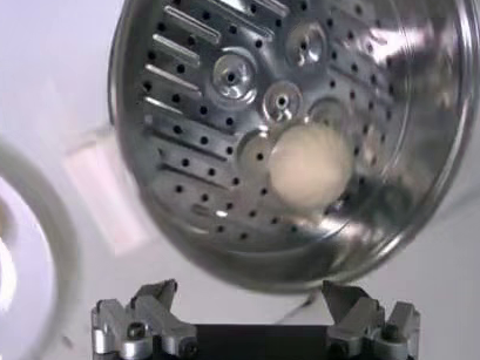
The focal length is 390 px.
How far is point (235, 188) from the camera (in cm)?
35.0
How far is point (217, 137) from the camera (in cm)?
33.7
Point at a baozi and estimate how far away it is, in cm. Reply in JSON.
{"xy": [310, 162], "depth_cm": 33.9}
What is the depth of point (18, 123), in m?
0.403
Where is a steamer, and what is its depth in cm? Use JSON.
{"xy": [205, 52], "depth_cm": 32.2}
